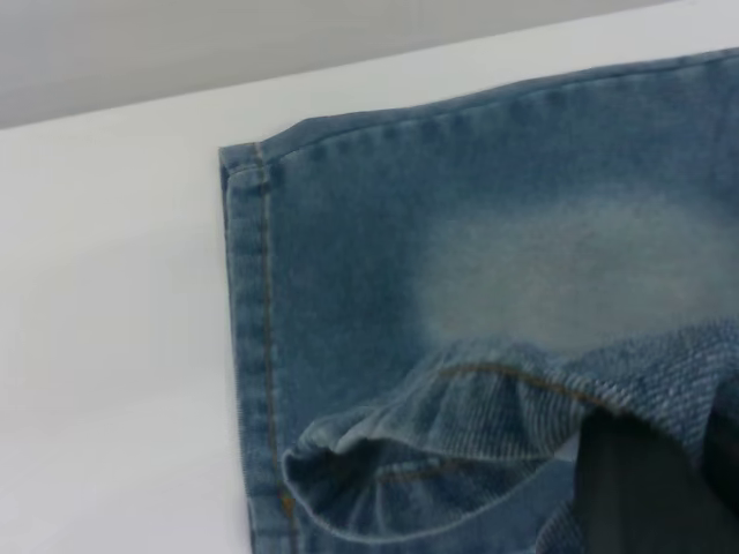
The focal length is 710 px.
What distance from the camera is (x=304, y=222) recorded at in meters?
0.336

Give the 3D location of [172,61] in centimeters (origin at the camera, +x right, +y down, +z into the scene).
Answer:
(-11.8, -13.1, 41.1)

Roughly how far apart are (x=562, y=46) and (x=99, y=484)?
1.024 feet

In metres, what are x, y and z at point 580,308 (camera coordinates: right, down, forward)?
(0.092, 0.009, 0.321)

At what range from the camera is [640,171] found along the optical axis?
1.146ft

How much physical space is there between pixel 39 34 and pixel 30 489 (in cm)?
23.5

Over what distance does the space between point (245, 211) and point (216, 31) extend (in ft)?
0.420

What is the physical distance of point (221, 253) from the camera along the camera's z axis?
330 millimetres

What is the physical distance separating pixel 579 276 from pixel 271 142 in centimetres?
16.2

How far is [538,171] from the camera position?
34.8cm

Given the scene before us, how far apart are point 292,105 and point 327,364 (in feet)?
0.458

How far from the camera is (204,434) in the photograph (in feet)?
0.975

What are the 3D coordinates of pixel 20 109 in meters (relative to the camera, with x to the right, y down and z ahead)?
(-0.199, -0.100, 0.398)

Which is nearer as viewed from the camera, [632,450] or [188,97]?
[632,450]

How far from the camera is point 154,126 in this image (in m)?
0.357

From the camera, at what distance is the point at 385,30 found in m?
0.421

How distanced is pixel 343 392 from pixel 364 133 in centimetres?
13.4

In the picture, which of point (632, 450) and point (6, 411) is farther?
point (6, 411)

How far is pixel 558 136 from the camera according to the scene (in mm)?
356

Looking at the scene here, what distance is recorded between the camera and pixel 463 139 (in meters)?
0.355

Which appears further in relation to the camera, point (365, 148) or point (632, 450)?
point (365, 148)
